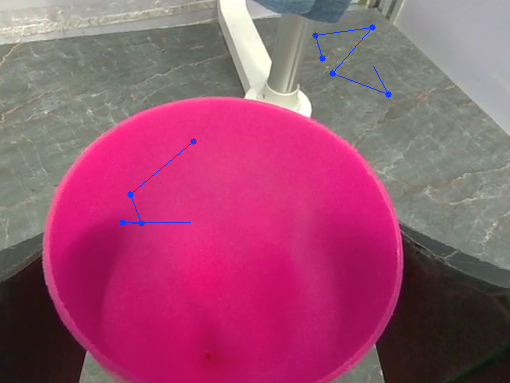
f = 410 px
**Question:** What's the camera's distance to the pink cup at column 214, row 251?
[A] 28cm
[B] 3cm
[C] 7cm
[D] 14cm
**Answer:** D

